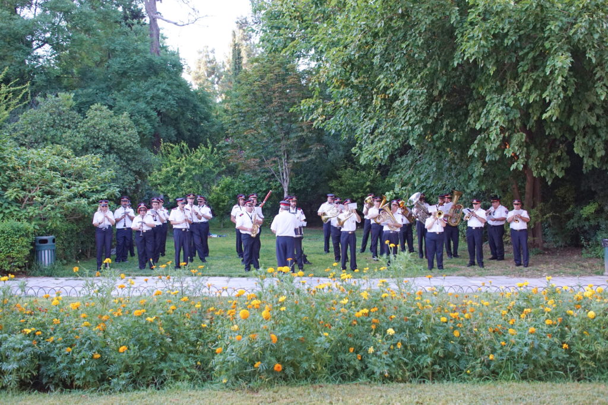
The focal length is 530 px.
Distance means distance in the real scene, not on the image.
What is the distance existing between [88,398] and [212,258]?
11151 mm

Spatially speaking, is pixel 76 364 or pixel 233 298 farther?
pixel 233 298

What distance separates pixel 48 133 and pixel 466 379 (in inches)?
650

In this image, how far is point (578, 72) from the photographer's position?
38.8 ft

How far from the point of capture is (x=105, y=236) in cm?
1389

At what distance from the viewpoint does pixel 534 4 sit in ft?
33.8

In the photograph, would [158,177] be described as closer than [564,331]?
No

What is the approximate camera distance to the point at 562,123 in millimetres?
12500

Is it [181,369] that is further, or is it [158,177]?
[158,177]

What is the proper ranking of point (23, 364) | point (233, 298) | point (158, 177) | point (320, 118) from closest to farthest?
point (23, 364)
point (233, 298)
point (320, 118)
point (158, 177)

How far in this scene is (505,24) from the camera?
34.3ft

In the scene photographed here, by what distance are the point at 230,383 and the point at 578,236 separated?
1494cm

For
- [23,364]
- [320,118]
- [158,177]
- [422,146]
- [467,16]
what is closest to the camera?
[23,364]

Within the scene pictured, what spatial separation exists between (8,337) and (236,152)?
26.2m

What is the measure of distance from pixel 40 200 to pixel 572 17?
12694 millimetres

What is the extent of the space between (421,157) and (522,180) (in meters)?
4.40

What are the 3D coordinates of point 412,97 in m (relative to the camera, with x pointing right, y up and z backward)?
(2.53, 2.45, -12.38)

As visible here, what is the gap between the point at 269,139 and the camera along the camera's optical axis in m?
29.2

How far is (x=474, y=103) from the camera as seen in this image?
12805 mm

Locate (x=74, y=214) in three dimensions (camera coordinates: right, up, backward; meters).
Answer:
(-6.25, -0.34, -14.45)

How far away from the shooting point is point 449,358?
553cm

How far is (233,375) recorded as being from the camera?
5.14 m

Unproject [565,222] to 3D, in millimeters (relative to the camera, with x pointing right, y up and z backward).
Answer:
(8284, -621, -16797)
